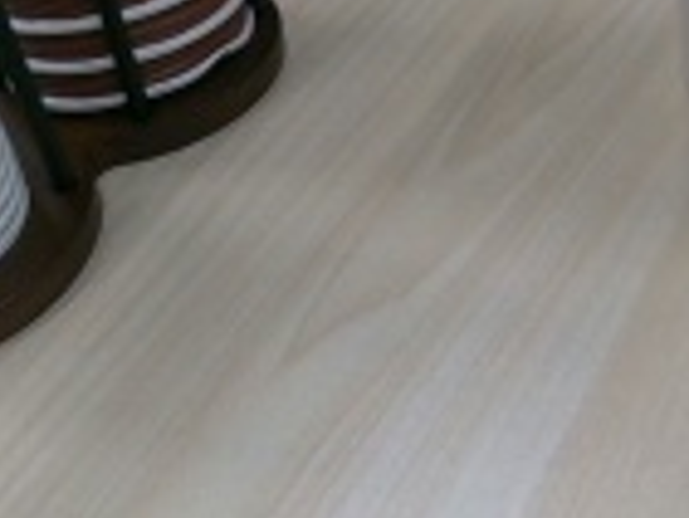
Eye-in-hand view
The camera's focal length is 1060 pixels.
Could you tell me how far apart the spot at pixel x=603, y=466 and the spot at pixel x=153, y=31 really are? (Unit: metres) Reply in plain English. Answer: Straight-line distance, the spot at pixel x=603, y=466 to the spot at pixel x=153, y=31: 0.185 meters.
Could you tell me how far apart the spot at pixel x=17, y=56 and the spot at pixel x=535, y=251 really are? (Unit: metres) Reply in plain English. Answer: Straight-line distance, the spot at pixel x=17, y=56 to the spot at pixel x=535, y=251: 0.146 meters.
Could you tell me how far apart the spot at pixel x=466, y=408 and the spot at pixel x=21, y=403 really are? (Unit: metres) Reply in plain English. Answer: Straight-line distance, the spot at pixel x=466, y=408 to the spot at pixel x=21, y=403: 0.111 meters.
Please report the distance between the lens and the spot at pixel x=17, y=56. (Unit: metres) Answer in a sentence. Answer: From the viewpoint of this photo, the spot at pixel x=17, y=56 is 0.282 meters away.
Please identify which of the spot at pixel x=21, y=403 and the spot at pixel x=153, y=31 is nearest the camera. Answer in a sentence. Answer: Of the spot at pixel x=21, y=403 and the spot at pixel x=153, y=31, the lower depth value goes to the spot at pixel x=21, y=403.
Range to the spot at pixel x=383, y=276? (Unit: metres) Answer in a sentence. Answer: From the viewpoint of this photo, the spot at pixel x=383, y=276 is 0.281 meters away.
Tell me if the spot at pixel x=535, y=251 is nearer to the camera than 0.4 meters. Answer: Yes
